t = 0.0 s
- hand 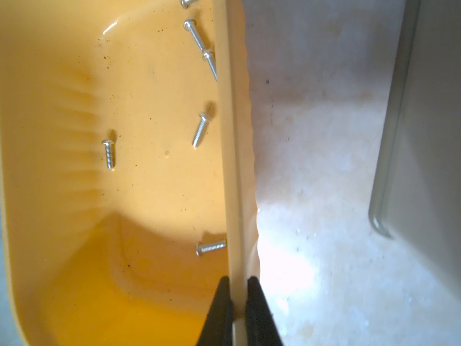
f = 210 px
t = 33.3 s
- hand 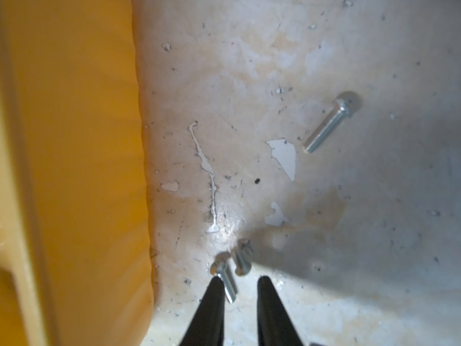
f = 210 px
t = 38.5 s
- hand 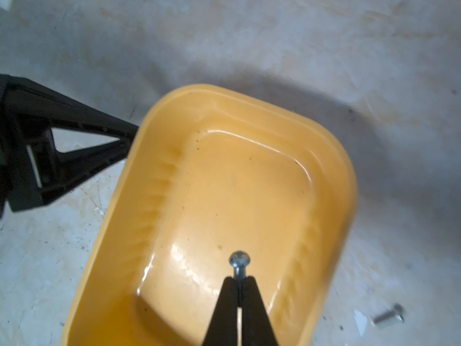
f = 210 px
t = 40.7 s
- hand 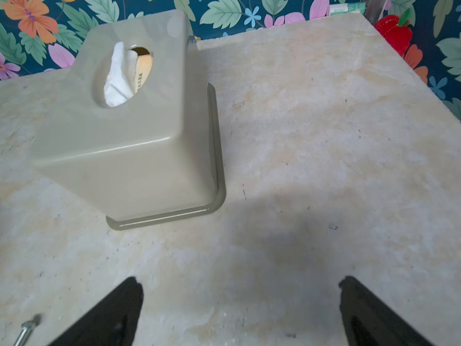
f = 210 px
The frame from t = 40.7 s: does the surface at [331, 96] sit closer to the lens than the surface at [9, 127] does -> Yes
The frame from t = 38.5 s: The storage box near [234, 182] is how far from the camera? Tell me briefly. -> Looking through the camera, the storage box near [234, 182] is about 20.7 cm away.
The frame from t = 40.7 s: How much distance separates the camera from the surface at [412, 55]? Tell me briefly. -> From the lens, the surface at [412, 55] is about 34.2 cm away.
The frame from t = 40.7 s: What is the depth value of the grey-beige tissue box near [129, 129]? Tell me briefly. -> The grey-beige tissue box near [129, 129] sits 14.1 cm from the camera.
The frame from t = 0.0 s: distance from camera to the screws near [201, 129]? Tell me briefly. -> Looking through the camera, the screws near [201, 129] is about 15.0 cm away.
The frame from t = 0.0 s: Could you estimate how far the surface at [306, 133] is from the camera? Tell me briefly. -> The range from the camera to the surface at [306, 133] is 18.4 cm.
